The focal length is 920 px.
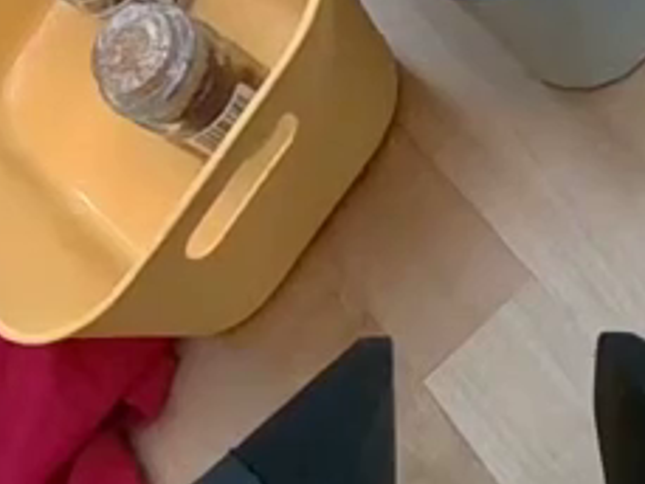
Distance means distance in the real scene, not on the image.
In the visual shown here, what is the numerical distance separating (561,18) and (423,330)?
106 millimetres

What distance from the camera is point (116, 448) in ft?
1.04

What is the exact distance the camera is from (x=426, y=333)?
28.3 cm

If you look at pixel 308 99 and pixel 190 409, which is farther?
pixel 190 409

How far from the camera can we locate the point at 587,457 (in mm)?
248

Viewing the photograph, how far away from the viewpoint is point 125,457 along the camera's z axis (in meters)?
0.32

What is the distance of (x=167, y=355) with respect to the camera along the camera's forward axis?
328 mm

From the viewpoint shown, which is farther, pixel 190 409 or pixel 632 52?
pixel 190 409

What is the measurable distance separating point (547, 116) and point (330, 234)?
8.2cm

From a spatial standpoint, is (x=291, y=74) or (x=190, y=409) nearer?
(x=291, y=74)

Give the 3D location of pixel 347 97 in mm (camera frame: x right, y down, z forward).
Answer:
(8, -43, 268)

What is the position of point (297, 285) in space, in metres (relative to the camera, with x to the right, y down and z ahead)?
(-0.008, 0.015, 0.311)

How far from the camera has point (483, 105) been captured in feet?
0.96

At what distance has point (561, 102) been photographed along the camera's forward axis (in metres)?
0.28

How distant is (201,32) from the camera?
296 millimetres

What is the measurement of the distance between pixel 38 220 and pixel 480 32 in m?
0.18

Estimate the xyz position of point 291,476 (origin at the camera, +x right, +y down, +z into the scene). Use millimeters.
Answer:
(-2, 18, 70)

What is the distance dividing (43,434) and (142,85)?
117 mm

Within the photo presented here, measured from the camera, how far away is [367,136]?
290mm

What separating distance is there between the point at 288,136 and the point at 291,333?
0.07 meters
